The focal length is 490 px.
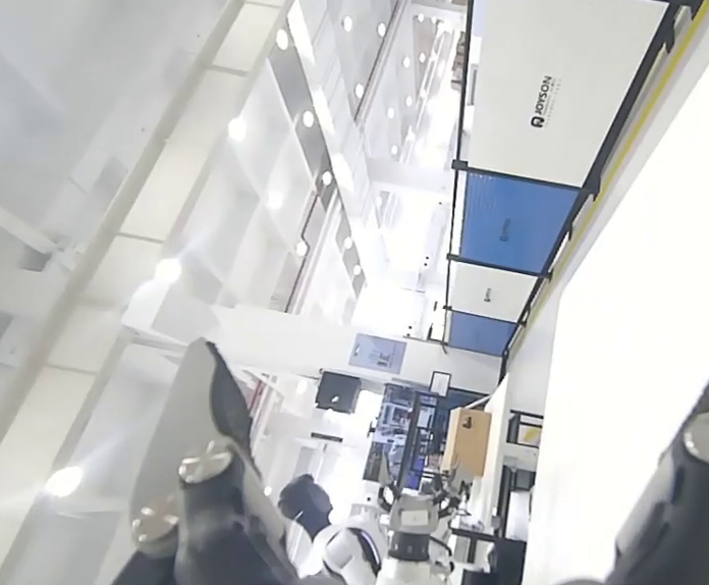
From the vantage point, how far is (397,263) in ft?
21.441

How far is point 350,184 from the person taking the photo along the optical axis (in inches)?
259.06

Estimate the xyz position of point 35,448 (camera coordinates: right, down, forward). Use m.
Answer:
(-2.506, 1.316, 4.411)

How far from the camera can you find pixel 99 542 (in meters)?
5.030

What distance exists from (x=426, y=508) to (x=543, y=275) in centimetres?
408.9

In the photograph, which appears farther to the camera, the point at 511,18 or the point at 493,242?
the point at 493,242

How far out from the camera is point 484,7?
238.1 centimetres

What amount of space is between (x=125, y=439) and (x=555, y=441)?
531.5cm

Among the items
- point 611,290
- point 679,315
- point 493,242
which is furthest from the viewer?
point 493,242

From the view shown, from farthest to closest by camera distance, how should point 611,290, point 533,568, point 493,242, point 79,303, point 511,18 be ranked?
point 79,303 → point 493,242 → point 511,18 → point 533,568 → point 611,290

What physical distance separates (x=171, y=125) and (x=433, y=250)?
3330 mm

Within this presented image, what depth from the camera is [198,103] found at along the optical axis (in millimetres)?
5161

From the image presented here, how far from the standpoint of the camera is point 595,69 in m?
2.407

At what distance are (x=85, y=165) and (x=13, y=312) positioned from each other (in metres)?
1.402

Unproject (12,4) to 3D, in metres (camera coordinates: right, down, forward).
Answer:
(-2.304, -2.023, 4.042)

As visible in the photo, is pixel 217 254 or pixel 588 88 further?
pixel 217 254

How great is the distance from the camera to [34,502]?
430.0 cm

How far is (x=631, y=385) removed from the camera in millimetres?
431

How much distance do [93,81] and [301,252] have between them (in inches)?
116.00

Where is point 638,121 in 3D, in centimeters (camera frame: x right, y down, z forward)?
(169.4, -101.5, 243.5)

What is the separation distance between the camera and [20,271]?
4.353 meters

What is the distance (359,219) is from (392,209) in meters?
0.505

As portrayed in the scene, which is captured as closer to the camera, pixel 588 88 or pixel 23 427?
pixel 588 88
